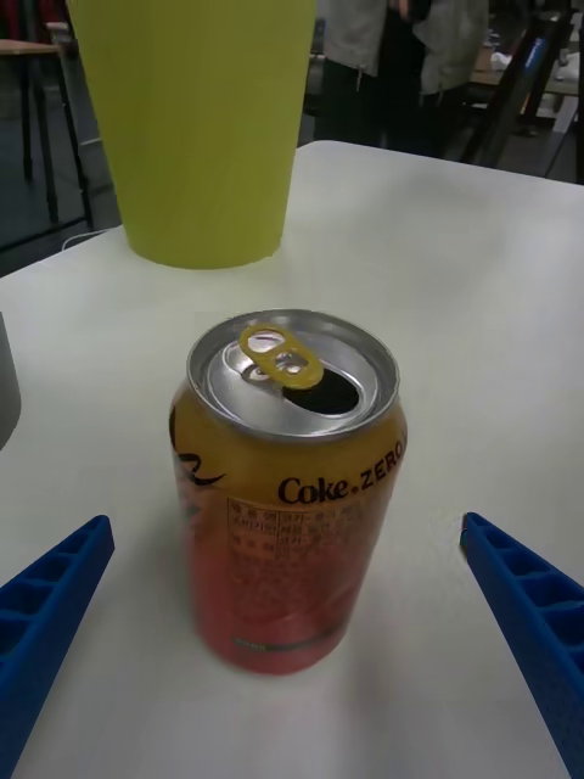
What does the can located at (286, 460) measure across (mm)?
58
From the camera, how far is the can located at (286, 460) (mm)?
107
